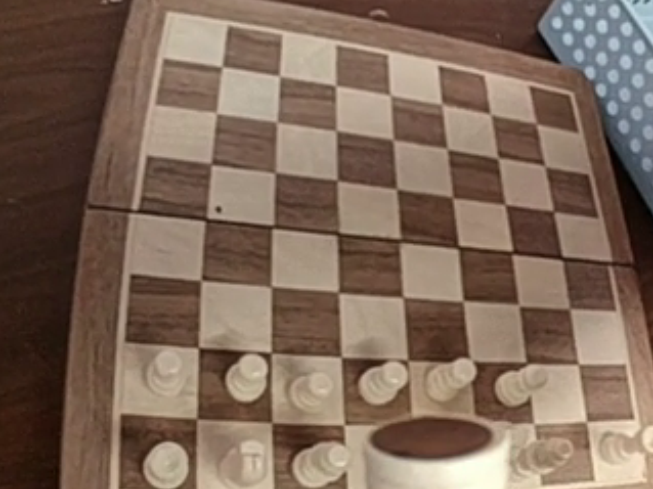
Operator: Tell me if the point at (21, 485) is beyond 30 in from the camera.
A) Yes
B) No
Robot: B) No
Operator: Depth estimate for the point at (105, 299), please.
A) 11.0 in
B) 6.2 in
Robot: A) 11.0 in
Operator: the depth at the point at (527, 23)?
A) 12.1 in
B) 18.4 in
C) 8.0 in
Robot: B) 18.4 in
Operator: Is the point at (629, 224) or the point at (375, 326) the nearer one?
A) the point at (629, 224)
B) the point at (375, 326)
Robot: B) the point at (375, 326)
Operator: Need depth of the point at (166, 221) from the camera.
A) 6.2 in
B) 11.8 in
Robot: B) 11.8 in
